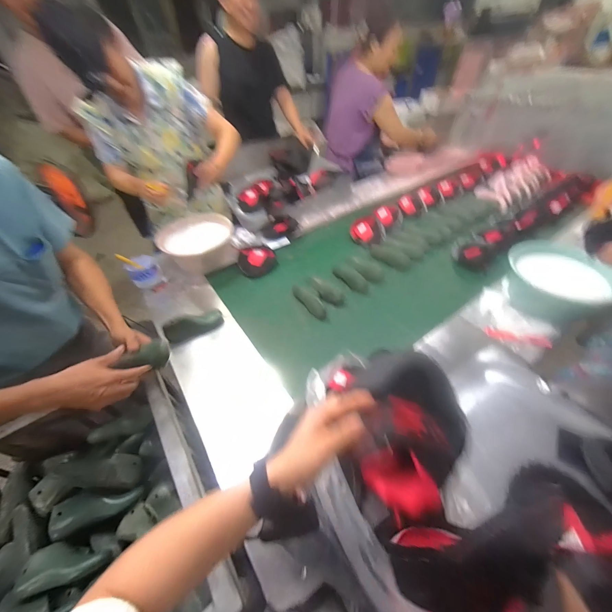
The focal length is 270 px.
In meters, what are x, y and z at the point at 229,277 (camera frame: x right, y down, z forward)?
(-0.328, -0.123, 1.148)

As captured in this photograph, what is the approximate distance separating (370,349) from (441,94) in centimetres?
201.3

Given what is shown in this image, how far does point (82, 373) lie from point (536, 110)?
8.065 feet

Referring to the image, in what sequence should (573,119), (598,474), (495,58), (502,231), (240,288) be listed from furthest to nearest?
(495,58) > (573,119) > (502,231) > (240,288) > (598,474)

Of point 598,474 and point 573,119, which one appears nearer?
point 598,474

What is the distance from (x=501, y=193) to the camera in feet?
4.89

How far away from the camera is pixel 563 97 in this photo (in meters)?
1.50

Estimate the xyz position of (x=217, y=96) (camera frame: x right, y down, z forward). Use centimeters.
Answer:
(-53.8, -127.6, 163.2)

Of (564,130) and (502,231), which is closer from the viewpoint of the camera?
(502,231)

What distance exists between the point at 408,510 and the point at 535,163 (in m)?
2.20

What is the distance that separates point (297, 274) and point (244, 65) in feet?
4.70

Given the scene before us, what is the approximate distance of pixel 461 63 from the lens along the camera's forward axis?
1.90 metres

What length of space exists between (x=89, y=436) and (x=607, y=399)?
55.29 inches

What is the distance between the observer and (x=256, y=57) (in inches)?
62.67

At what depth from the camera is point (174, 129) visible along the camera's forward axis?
1090 mm

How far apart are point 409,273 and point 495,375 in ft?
1.71

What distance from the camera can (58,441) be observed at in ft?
2.47

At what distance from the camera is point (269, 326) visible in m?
0.96

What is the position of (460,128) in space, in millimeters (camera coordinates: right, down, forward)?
(1104, -1265, 1912)

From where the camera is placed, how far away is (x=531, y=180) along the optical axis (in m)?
1.60

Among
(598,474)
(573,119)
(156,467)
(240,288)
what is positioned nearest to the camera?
(598,474)

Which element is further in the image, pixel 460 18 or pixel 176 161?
pixel 460 18

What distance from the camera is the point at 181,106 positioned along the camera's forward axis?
106.4cm
